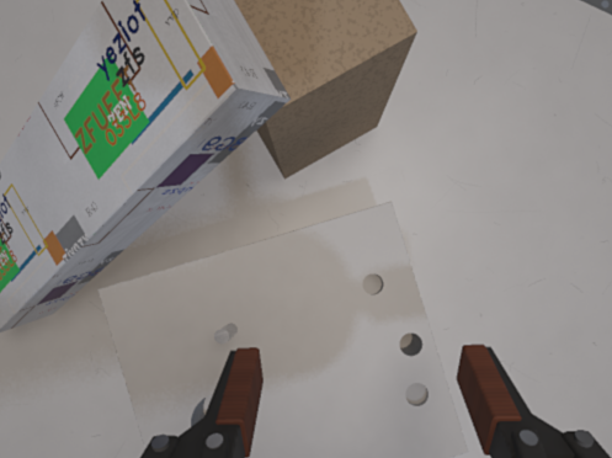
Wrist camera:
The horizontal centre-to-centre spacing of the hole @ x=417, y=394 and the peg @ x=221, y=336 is 9.6 cm.
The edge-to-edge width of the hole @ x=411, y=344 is 1.2 cm.
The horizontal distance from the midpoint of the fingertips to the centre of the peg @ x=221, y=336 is 5.8 cm.
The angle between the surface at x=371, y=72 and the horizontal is 90°.
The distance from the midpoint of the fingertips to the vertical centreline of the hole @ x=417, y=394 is 4.2 cm.
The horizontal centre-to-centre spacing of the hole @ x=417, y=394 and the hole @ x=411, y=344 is 2.5 cm.
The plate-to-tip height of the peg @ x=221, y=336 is 2.0 cm.
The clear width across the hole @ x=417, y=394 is 1.1 cm.
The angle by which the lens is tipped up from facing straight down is 6°.
